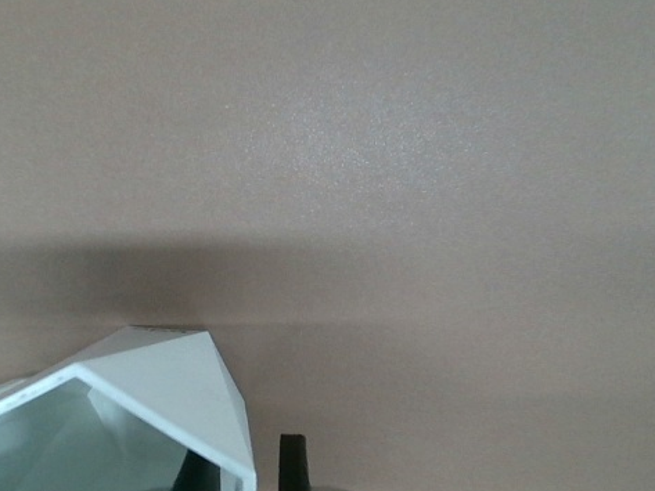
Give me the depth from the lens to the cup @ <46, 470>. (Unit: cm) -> 17.0 cm
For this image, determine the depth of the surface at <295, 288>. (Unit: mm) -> 209 mm
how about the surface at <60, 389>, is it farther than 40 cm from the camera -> No
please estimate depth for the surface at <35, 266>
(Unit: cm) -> 20.0 cm
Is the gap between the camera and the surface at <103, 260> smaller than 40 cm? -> Yes
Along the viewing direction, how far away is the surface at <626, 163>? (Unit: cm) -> 21.7 cm
